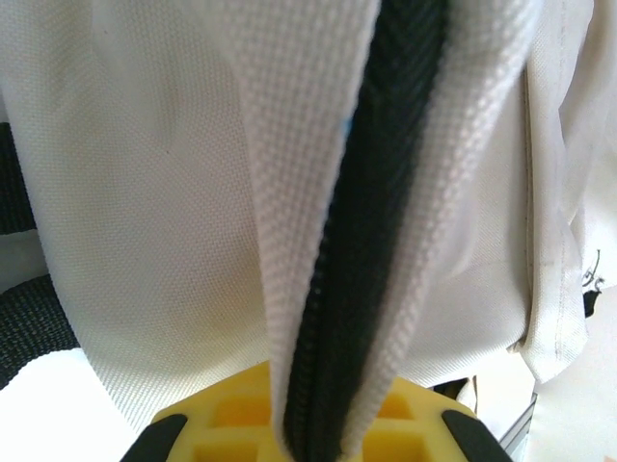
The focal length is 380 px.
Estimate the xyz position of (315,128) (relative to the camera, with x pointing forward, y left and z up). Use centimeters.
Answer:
(4.7, -0.1, 1.3)

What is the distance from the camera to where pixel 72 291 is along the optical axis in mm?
103

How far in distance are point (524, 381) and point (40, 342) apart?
65.7 centimetres

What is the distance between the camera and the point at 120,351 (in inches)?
4.31

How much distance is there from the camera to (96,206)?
10.0 centimetres

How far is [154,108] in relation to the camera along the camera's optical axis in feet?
0.320

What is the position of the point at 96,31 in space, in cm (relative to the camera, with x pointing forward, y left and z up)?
(9.2, 5.2, 4.8)

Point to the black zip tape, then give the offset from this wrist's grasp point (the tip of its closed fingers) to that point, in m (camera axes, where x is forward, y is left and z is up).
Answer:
(386,192), offset (-0.044, -0.008, 0.039)

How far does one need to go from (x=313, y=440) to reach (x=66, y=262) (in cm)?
8.2

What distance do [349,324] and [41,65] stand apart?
0.093m

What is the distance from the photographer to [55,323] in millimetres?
106

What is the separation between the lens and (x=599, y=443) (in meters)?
0.613

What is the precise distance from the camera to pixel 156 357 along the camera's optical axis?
11.2 centimetres

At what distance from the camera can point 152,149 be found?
0.325 feet

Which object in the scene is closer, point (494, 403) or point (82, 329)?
point (82, 329)

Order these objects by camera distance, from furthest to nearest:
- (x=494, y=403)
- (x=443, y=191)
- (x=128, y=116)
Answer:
1. (x=494, y=403)
2. (x=128, y=116)
3. (x=443, y=191)

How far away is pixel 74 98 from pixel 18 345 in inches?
2.64

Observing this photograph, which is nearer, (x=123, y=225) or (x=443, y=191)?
(x=443, y=191)
